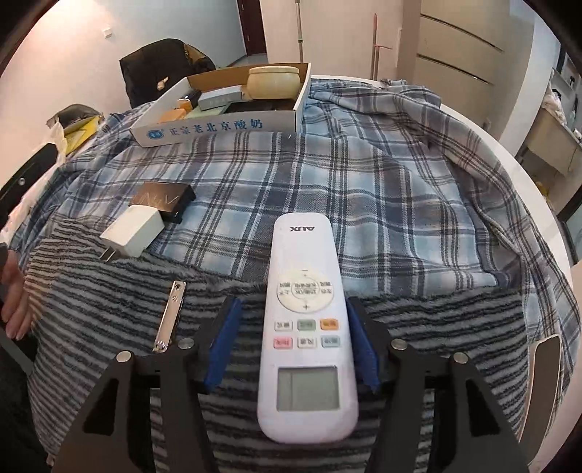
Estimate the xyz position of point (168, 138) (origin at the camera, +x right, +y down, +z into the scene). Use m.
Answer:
(-0.159, -0.138, 0.240)

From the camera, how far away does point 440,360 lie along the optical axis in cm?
6.2

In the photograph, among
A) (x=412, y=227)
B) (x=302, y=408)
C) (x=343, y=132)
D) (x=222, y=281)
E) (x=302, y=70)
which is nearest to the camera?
(x=302, y=408)

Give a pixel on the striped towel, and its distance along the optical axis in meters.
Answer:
(108, 302), 0.114 meters

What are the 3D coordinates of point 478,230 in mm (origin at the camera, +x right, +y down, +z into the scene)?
(171, -12, 148)

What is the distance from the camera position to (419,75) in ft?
2.53

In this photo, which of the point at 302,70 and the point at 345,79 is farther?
the point at 345,79

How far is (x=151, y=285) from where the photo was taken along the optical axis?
130 millimetres

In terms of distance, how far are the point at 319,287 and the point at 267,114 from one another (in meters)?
0.18

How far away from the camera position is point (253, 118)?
0.689ft

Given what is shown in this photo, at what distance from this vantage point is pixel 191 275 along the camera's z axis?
0.454 feet

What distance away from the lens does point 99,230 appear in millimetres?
185

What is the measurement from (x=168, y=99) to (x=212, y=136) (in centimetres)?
17.9

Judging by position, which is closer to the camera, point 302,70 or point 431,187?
point 431,187

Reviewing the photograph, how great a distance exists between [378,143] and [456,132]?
0.10 meters

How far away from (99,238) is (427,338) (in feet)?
0.93

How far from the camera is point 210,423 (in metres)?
0.08

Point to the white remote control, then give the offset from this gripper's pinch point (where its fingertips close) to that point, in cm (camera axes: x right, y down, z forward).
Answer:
(306, 320), offset (0.6, -0.1, -3.1)

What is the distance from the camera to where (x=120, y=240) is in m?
0.14
